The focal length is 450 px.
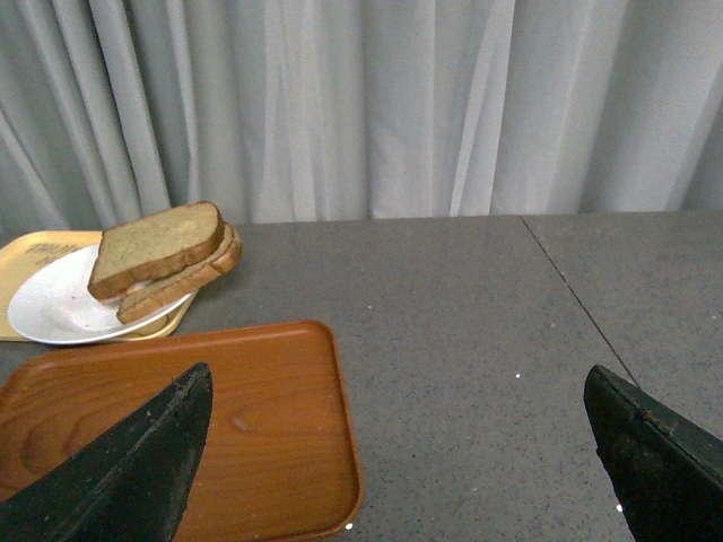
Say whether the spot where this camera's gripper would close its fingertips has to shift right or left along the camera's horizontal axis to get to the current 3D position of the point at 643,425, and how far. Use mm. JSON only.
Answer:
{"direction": "right", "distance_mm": 43}

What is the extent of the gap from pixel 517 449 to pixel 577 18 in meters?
0.49

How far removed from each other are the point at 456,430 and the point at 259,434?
0.16 m

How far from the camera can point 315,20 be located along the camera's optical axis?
54.4 centimetres

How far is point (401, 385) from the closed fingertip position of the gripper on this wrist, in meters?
0.33

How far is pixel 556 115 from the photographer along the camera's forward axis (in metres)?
0.59

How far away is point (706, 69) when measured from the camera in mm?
572

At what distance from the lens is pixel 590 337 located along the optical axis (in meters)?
0.47

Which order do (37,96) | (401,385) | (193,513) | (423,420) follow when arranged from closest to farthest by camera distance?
(193,513) → (423,420) → (401,385) → (37,96)

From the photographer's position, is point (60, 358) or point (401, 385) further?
point (60, 358)

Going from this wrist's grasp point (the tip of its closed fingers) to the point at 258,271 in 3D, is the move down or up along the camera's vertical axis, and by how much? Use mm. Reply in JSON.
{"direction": "up", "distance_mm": 29}

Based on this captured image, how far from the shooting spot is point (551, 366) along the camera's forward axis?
43.4cm

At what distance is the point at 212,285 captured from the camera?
0.56 m

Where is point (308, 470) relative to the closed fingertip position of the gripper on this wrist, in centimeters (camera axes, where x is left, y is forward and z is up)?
(4.8, 24.3, -12.6)

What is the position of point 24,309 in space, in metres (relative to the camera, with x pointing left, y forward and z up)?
(0.377, 0.497, -0.038)

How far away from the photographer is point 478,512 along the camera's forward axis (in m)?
0.32

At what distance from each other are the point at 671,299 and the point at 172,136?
26.46 inches

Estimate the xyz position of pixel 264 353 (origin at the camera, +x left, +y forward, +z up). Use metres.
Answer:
(0.097, 0.450, -0.078)

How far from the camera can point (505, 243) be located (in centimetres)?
63.3

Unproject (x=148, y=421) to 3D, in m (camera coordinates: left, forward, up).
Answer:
(0.037, 0.078, -0.025)

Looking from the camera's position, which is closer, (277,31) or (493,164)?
(277,31)

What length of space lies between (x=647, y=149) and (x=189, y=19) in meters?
0.64

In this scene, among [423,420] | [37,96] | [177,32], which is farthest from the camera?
[37,96]

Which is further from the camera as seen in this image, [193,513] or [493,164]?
[493,164]

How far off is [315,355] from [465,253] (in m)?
0.27

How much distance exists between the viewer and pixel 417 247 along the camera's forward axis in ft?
2.05

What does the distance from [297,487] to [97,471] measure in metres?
0.29
